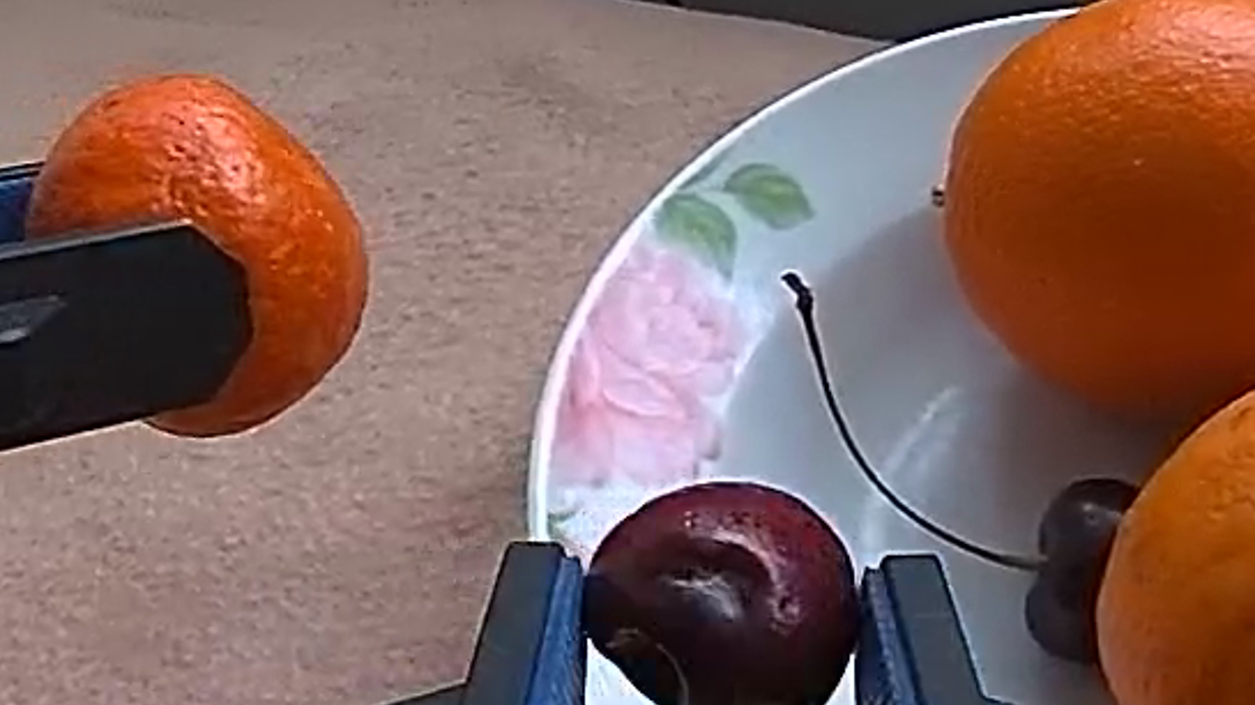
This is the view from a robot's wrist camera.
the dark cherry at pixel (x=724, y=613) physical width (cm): 2.3
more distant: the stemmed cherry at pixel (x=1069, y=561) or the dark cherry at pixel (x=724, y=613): stemmed cherry
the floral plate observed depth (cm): 20.7
